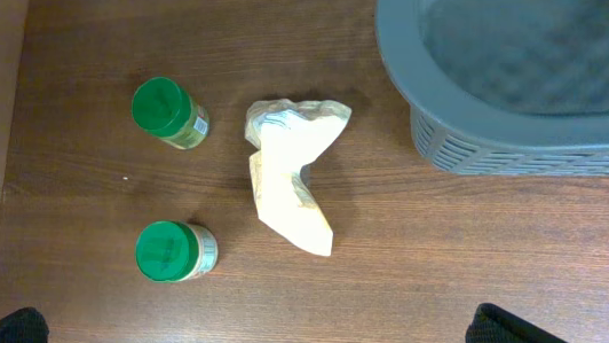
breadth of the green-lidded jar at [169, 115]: 6 cm.
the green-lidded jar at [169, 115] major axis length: 10 cm.
